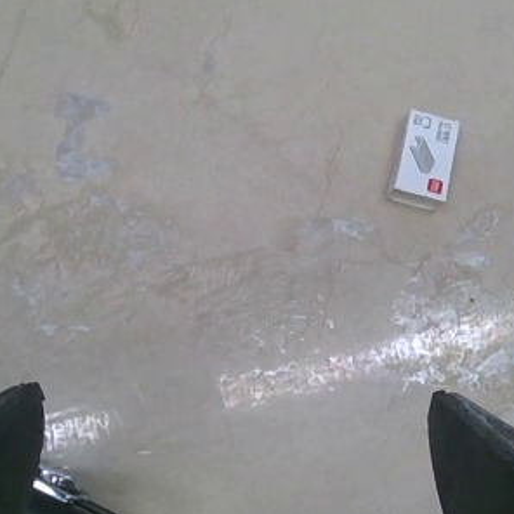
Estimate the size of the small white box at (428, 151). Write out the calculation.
True span ≈ 5.6 cm
Opposite edges: (414, 206), (437, 117)
Apparent span = √((437 - 414)² + (206 - 117)²) = 92 px
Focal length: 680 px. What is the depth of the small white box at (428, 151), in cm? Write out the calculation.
Depth = focal length · true span / apparent span = 680 · 5.6 / 92 = 41.4 cm
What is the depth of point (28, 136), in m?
0.391
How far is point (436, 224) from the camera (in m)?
0.393
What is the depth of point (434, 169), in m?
0.385
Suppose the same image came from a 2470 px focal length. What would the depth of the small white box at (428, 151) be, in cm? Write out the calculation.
Depth = focal length · true span / apparent span = 2470 · 5.6 / 92 = 150.3 cm
